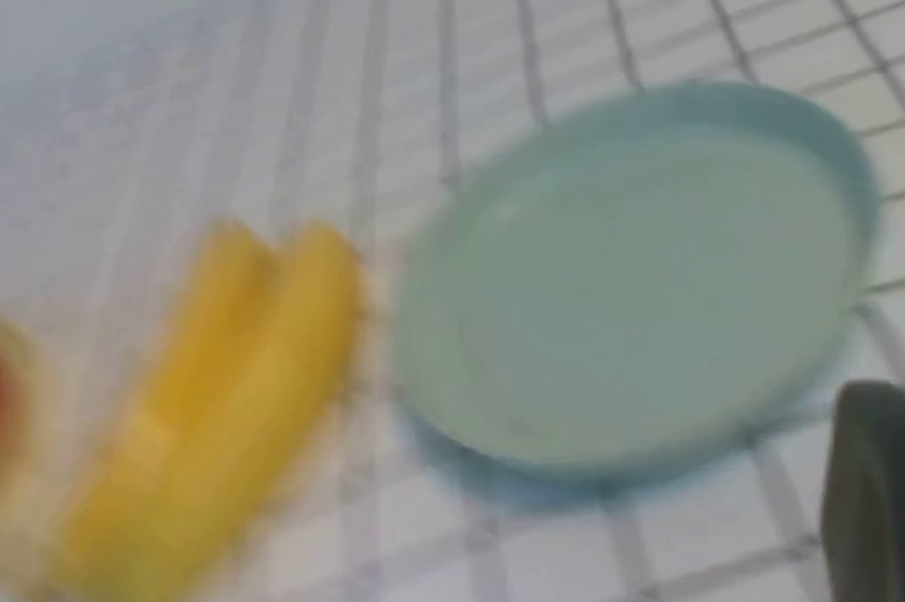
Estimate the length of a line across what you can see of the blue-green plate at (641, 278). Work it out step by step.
Actual span ≈ 18.1 cm
Edges: (397, 330), (872, 235)
Apparent span = √((872 - 397)² + (330 - 235)²) = 484 px
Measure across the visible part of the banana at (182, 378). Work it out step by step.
Actual span ≈ 17.2 cm
Edges: (75, 597), (253, 236)
Apparent span = √((253 - 75)² + (597 - 236)²) = 402 px
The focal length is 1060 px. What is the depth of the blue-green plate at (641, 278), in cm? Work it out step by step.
Distance = focal length × actual span / apparent span = 1060 × 18.1 / 484 = 39.6 cm
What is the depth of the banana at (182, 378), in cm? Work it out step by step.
Distance = focal length × actual span / apparent span = 1060 × 17.2 / 402 = 45.4 cm
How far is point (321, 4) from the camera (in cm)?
76.5
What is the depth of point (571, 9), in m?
0.60
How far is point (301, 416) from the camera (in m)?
0.42
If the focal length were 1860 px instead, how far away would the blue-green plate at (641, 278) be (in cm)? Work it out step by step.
Distance = focal length × actual span / apparent span = 1860 × 18.1 / 484 = 69.6 cm
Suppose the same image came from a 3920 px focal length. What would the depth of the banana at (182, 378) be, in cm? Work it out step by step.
Distance = focal length × actual span / apparent span = 3920 × 17.2 / 402 = 167.7 cm
